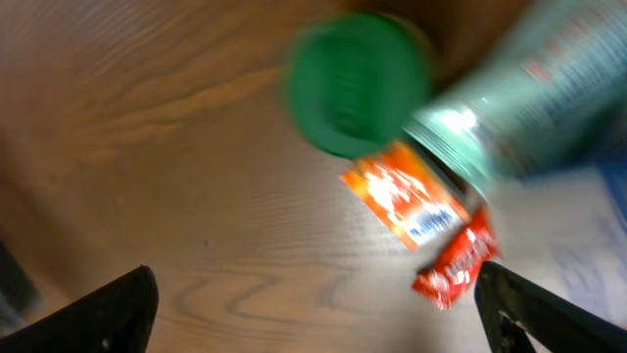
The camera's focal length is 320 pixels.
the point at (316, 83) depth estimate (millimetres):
148
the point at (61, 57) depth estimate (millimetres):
337
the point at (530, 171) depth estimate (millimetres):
183
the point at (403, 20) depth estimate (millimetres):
197
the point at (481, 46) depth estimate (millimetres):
187
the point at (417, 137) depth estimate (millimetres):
197
